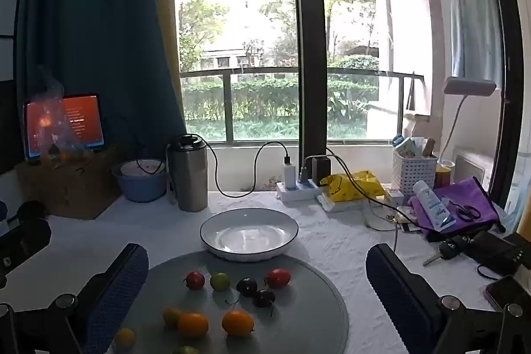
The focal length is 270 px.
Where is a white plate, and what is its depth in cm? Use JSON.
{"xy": [239, 235], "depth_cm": 50.0}
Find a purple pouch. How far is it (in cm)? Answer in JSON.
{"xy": [466, 193], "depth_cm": 47.7}
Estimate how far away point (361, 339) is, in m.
0.255
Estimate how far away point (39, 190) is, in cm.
52.1
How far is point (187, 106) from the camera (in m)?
2.185
